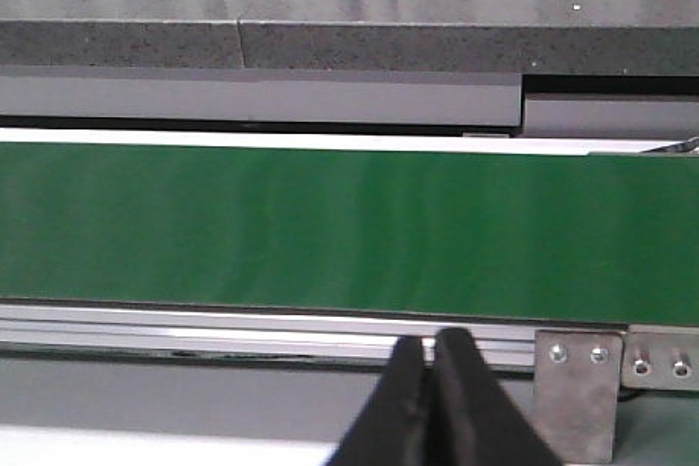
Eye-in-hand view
> depth of the metal bracket at <577, 363>
A rough figure will do.
12 inches
> Is the width of the metal bracket at <577, 363> above 0.7 inches?
yes
